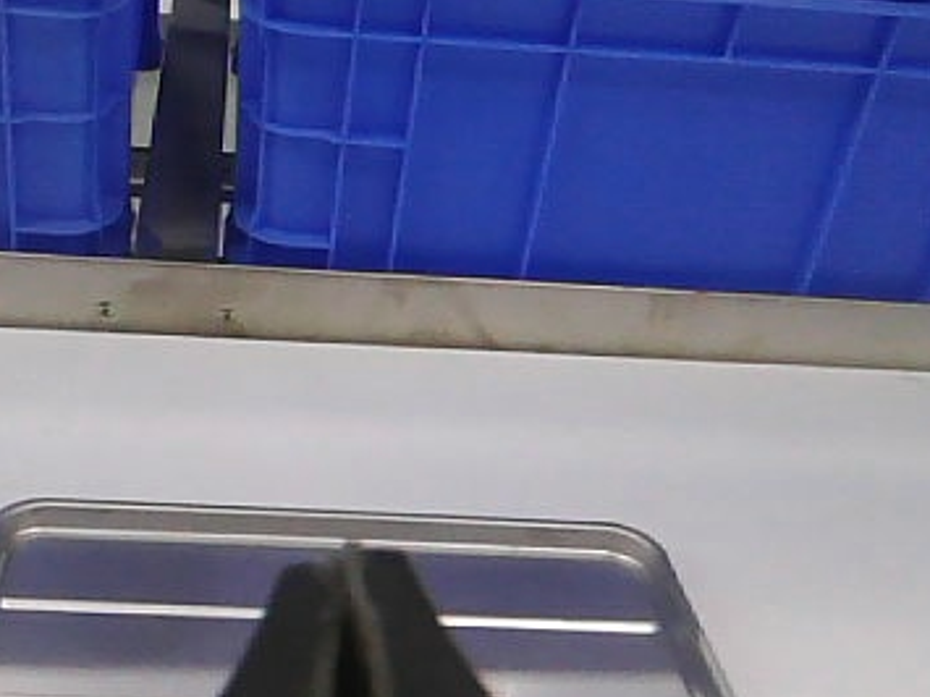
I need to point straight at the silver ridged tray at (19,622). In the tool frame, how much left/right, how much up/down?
left: 100 millimeters; down: 167 millimeters
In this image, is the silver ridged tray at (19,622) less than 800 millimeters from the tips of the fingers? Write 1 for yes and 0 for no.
1
